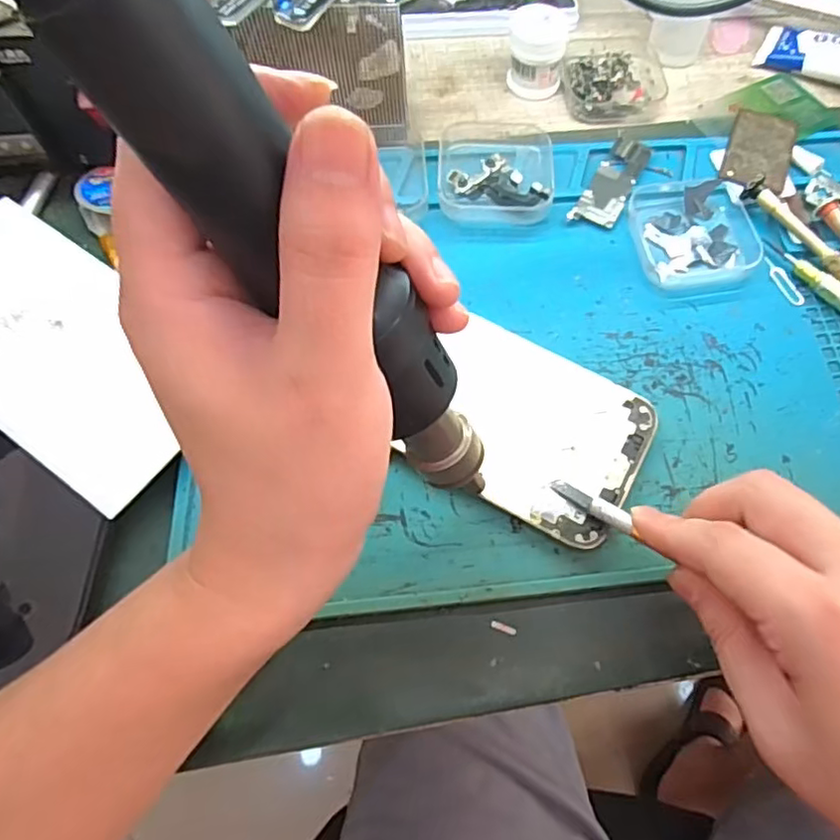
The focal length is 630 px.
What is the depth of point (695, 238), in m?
0.334
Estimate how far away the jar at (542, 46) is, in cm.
39.1
